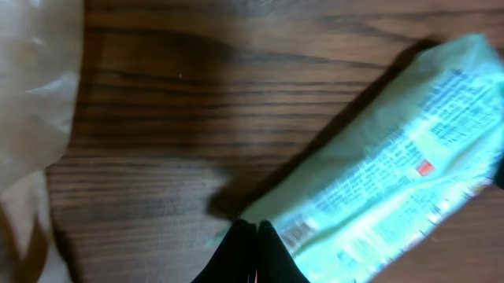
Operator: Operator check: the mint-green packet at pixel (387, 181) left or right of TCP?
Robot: Right.
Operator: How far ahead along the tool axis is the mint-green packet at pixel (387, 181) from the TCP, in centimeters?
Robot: About 1.0 cm.
